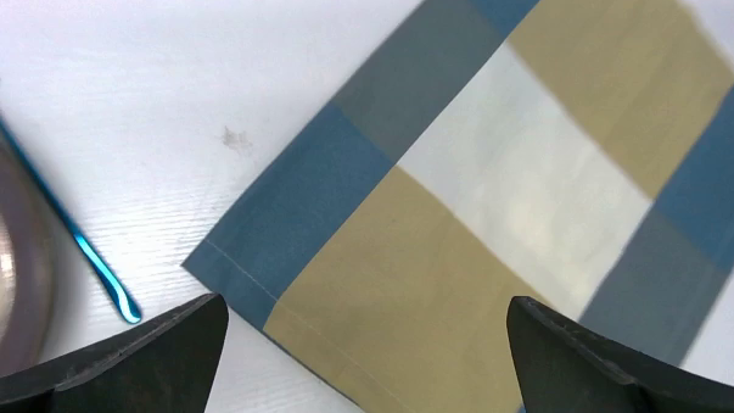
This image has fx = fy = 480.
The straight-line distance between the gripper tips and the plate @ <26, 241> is 236 millimeters.
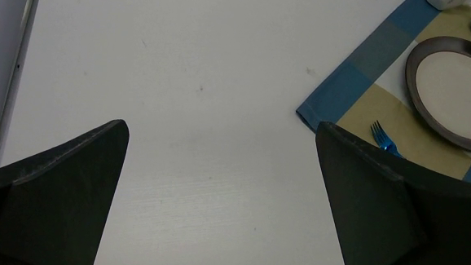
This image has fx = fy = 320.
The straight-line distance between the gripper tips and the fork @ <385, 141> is 439 millimeters.
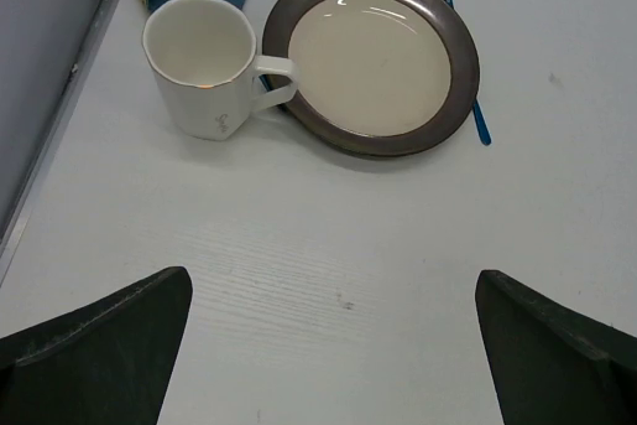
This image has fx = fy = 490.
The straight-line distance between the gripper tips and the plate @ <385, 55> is 416 millimeters.
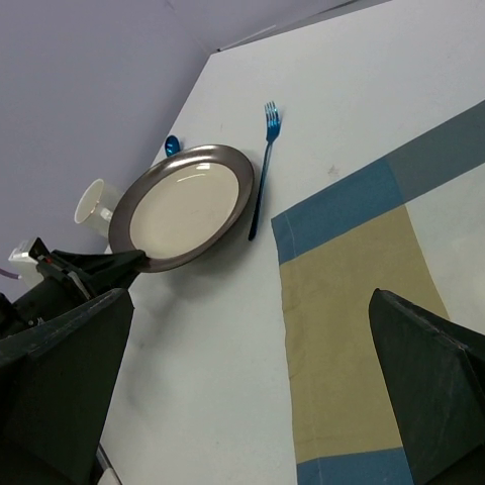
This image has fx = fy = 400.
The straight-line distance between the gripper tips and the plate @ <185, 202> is 444 millimeters.
